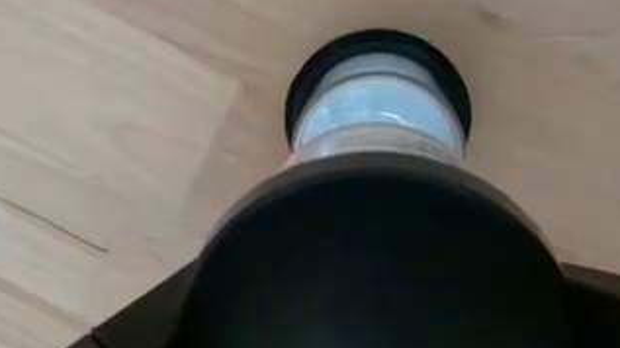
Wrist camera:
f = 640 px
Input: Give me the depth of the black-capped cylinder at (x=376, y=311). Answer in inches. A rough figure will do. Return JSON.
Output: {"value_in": 3}
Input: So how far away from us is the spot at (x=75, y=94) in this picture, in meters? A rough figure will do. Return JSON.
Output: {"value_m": 0.18}
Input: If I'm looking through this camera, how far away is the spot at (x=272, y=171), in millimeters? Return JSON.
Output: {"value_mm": 179}
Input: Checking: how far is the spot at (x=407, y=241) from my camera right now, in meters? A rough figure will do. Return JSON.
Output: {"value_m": 0.07}
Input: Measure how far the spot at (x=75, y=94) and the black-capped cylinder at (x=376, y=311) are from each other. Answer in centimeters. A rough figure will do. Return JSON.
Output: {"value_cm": 14}
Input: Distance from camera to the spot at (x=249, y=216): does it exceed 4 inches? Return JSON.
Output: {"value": false}
